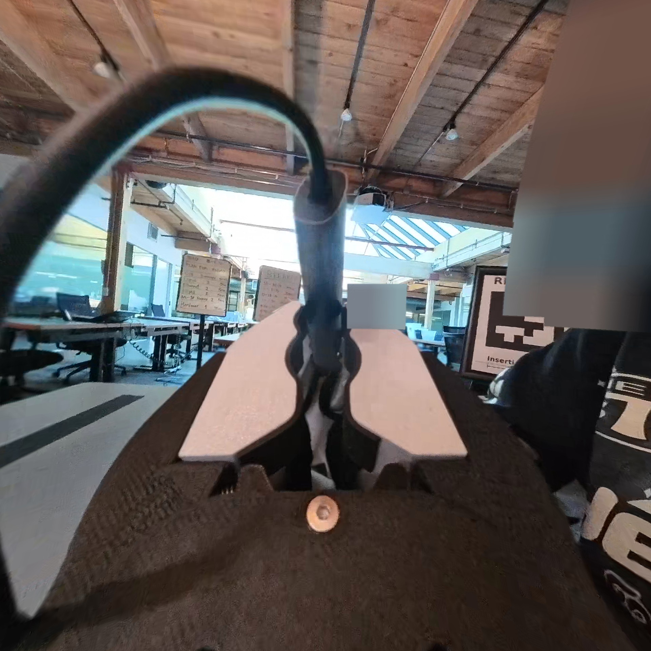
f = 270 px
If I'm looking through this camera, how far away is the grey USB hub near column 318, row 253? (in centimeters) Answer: 9.6 cm.
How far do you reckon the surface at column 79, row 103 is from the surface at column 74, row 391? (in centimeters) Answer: 437.5 cm.
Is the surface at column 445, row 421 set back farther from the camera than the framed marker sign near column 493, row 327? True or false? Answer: False.
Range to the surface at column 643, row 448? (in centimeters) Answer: 23.8 cm.
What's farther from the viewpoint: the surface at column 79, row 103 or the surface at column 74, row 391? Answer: The surface at column 79, row 103.
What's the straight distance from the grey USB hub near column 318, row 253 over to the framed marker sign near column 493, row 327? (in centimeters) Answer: 71.6 cm.
